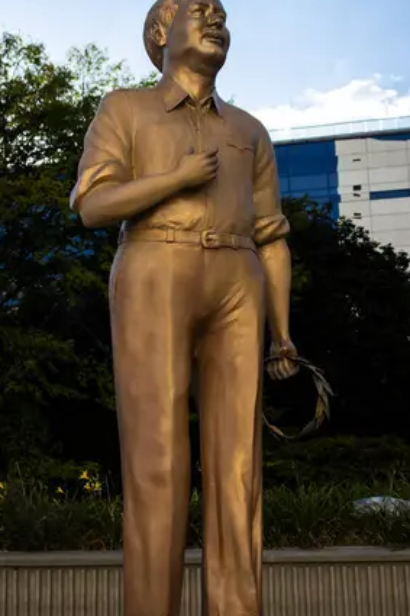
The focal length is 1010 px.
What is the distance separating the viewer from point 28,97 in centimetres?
2150

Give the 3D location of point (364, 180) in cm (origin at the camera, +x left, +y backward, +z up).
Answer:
(-956, -6057, 765)

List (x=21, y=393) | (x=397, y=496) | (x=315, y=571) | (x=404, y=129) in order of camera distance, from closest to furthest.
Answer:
1. (x=315, y=571)
2. (x=397, y=496)
3. (x=21, y=393)
4. (x=404, y=129)

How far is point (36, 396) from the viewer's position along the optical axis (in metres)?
19.8

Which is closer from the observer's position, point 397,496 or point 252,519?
point 252,519

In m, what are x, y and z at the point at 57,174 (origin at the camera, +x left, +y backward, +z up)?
(3.18, -21.60, 2.87)

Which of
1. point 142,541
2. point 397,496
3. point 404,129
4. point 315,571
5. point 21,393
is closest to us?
point 142,541

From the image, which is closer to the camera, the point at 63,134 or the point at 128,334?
the point at 128,334

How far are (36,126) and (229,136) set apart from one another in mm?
18008

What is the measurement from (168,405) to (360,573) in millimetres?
4128

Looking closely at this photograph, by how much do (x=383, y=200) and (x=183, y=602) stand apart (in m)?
56.0

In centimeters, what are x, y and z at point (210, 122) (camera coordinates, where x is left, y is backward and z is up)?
(-3, -442, 81)

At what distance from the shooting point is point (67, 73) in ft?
73.2

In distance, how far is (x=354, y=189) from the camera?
61.4m

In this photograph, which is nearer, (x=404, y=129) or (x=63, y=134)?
(x=63, y=134)

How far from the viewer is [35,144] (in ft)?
72.5

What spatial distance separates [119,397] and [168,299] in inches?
17.7

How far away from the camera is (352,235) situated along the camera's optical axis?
33.8 metres

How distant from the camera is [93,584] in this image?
7750 millimetres

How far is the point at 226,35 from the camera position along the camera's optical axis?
14.5 feet

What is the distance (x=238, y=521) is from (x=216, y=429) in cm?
38

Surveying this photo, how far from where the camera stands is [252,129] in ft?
15.0

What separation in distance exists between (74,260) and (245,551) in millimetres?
17431
